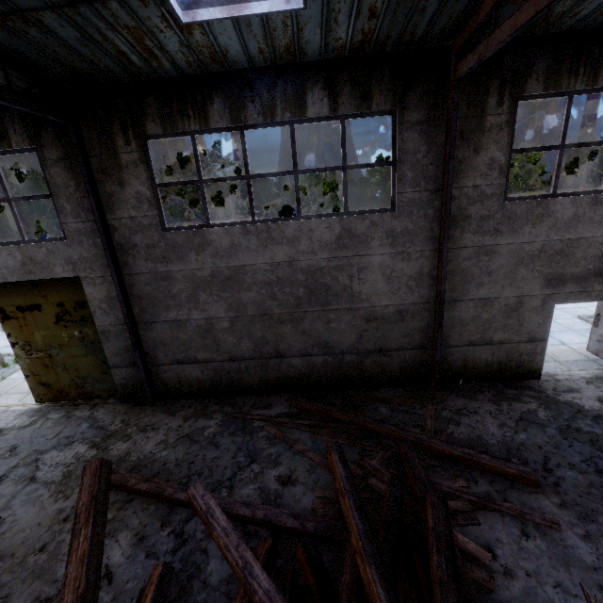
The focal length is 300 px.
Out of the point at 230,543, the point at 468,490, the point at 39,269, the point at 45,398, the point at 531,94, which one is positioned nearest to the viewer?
the point at 230,543

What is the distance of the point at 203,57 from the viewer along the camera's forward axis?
5719 mm

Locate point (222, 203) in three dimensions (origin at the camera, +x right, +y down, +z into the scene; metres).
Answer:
(-6.95, -8.70, 26.64)

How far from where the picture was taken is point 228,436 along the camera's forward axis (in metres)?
7.30

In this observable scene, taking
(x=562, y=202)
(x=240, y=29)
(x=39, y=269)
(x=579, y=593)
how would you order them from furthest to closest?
(x=39, y=269) → (x=562, y=202) → (x=240, y=29) → (x=579, y=593)

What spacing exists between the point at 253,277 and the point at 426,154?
15.9ft

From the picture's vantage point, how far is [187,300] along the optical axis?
7.86 m

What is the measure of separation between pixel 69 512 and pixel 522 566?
25.5 feet

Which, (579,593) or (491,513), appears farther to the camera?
(491,513)

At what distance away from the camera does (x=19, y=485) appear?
6.47 meters

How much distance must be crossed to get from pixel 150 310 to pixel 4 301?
4.15 metres

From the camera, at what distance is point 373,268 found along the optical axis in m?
7.46

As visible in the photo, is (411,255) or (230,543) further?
(411,255)

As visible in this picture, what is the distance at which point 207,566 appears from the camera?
4.70m

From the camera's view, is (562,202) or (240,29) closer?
(240,29)

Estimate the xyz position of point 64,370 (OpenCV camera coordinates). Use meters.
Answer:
(-7.01, 2.05, 8.92)

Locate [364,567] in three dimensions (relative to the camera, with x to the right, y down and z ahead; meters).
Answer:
(0.70, 2.98, 3.37)

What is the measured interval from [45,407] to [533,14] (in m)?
13.8

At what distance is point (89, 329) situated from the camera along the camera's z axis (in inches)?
333

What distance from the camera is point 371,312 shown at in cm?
783

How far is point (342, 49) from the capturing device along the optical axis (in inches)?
229

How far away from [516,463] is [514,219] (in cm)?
525

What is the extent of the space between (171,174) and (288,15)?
21.2 m
